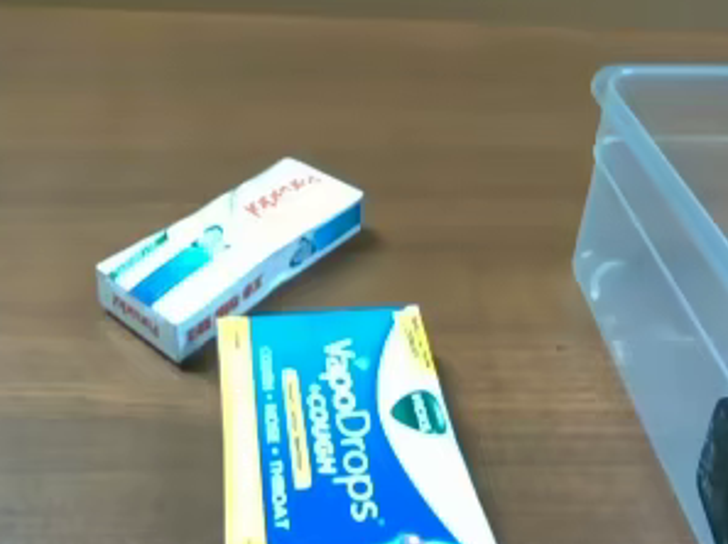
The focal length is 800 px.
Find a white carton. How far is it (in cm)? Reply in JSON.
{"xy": [187, 278], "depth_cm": 32.3}
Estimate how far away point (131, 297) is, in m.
0.317
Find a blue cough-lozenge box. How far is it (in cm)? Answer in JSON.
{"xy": [351, 501], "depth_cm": 24.1}
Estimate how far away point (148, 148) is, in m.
0.454
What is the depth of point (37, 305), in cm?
34.6
